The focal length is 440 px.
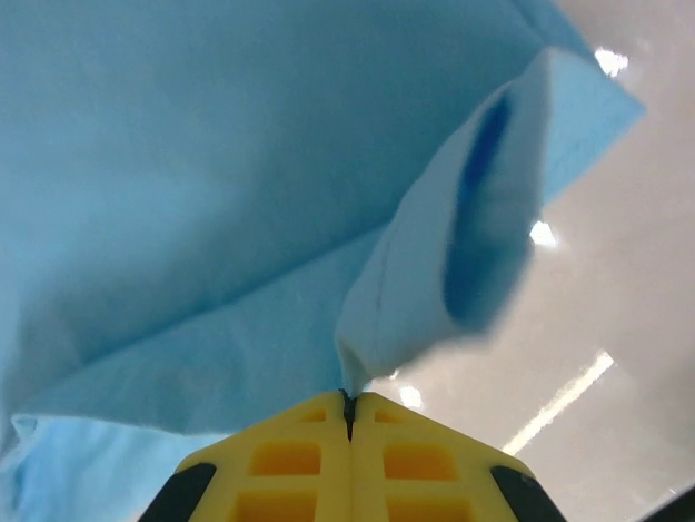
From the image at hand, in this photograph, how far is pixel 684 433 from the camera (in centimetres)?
19.0

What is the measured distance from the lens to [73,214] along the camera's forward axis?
137 mm

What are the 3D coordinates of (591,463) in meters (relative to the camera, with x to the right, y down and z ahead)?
(0.114, 0.094, 0.203)

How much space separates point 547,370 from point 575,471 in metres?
0.070

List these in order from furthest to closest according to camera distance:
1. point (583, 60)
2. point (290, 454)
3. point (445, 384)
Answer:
point (445, 384) > point (583, 60) > point (290, 454)

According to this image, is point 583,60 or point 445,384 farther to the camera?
point 445,384

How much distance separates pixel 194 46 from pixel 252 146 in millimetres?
30

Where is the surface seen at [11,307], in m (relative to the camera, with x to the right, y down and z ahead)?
(-0.117, 0.016, 0.150)

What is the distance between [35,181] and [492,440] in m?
0.203

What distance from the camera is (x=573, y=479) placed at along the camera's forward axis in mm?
209

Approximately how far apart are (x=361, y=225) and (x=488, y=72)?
5.5 centimetres

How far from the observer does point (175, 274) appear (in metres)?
0.142

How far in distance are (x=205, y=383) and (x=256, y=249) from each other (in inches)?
2.00

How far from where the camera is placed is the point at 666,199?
0.137 meters

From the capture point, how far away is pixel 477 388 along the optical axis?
0.180m

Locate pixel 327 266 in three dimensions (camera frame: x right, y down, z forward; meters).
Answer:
(-0.006, 0.002, 0.136)

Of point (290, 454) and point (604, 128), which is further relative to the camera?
point (604, 128)

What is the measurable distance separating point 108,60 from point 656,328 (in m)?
0.203

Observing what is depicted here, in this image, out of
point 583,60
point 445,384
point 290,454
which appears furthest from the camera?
point 445,384

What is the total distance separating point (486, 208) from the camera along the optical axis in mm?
123

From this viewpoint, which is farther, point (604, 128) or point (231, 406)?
point (231, 406)

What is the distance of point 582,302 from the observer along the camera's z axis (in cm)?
15.7

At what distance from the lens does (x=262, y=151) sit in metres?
0.128
